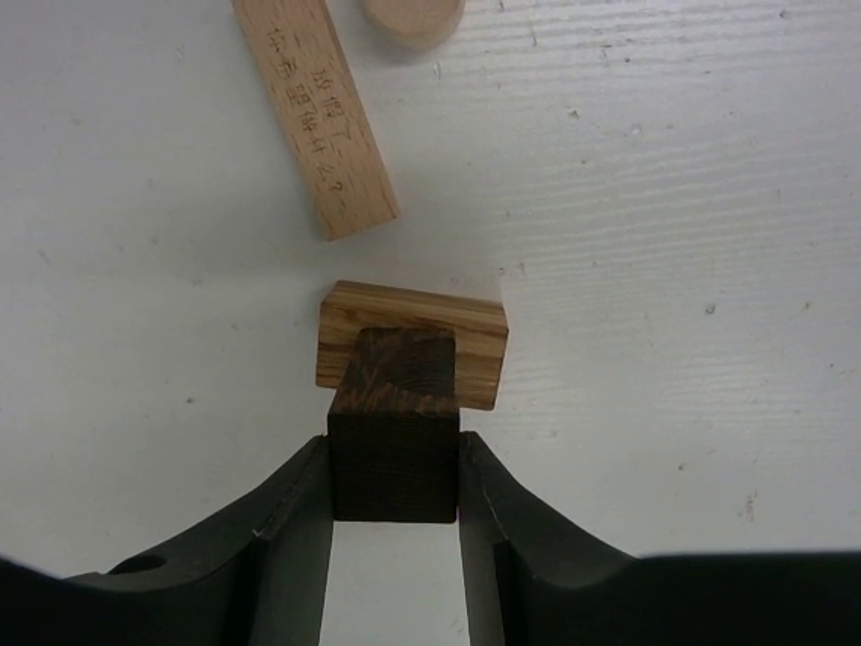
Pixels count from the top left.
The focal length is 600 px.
Sliding the light striped wood block at (487, 337) toward the long tan block at (317, 116)? Push it right or left, as the camera sees it?
A. right B. left
B
If something were placed exactly halfway between the long tan block at (317, 116) and the light striped wood block at (487, 337), would it appear to the right of the long tan block at (317, 116)?
A. no B. yes
B
Reading the image from its top edge downward, does the light striped wood block at (487, 337) come before the dark brown wood block at (393, 434)?
A. yes B. no
A
